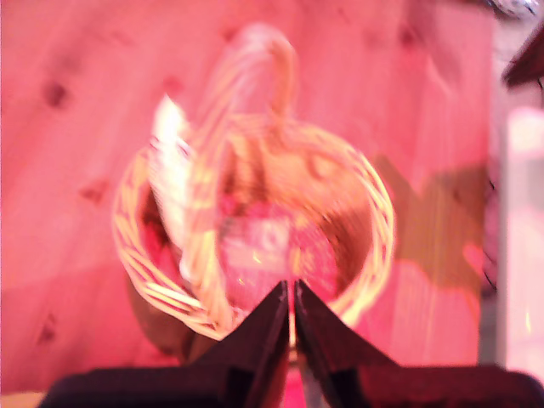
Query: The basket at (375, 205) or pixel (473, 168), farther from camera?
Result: Pixel (473, 168).
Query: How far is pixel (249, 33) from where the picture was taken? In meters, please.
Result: 0.510 m.
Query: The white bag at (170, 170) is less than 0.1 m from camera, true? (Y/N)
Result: N.
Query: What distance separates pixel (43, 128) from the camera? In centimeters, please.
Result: 44.2 cm.
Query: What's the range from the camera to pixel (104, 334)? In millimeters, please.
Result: 368 mm.
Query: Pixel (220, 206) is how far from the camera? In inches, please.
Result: 15.7 in.
